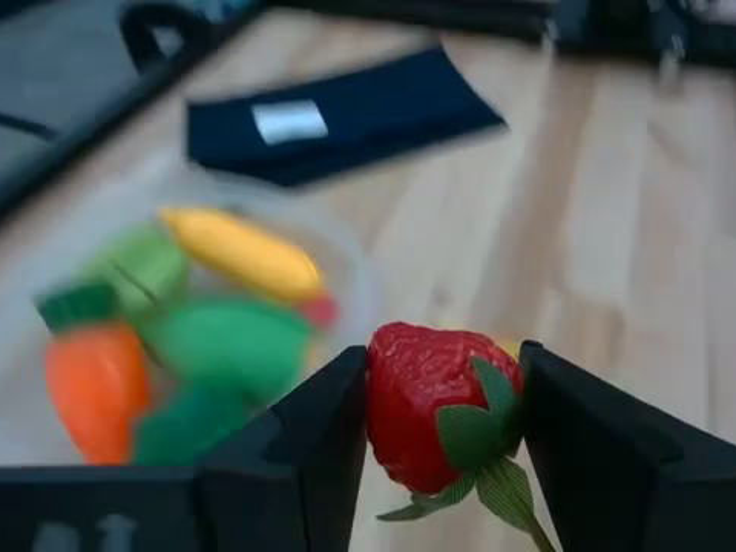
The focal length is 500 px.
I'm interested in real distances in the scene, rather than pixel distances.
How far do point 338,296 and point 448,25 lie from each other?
0.353 m

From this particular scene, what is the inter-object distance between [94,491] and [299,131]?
37.8 centimetres

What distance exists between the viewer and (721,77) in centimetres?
41.8

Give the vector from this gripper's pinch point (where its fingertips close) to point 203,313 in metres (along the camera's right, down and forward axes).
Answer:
(-0.093, -0.003, 0.129)

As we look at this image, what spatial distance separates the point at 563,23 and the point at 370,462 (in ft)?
1.409

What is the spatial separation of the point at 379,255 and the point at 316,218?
5.6cm

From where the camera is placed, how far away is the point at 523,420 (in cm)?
9.3

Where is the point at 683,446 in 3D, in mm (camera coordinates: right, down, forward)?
(39, 21, 59)

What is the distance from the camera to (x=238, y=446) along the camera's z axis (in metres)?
0.064

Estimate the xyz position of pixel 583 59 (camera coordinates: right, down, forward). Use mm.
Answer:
(201, -203, 453)

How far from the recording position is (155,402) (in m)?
0.222

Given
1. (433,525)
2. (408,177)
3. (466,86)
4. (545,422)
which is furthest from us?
(466,86)

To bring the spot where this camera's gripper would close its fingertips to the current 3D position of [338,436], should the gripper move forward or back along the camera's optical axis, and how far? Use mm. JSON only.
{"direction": "back", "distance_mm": 35}

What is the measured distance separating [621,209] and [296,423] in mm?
318

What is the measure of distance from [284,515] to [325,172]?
0.328 meters

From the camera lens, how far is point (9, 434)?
25.4cm

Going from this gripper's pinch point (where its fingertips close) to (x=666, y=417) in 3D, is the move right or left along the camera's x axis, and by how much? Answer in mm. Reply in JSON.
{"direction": "right", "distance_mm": 26}

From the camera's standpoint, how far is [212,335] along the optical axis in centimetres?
22.9

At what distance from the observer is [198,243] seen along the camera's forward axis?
0.883 feet

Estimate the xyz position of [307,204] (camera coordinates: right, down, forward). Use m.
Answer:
(-0.042, -0.049, 0.348)

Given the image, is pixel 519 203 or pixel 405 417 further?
pixel 519 203

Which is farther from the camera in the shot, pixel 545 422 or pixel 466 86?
pixel 466 86

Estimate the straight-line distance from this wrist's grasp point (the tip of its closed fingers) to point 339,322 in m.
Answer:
0.173

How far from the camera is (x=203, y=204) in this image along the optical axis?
0.357 meters

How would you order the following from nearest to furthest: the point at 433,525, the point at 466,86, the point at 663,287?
the point at 433,525 → the point at 663,287 → the point at 466,86

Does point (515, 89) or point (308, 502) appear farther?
point (515, 89)

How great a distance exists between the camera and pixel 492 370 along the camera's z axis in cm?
9.2
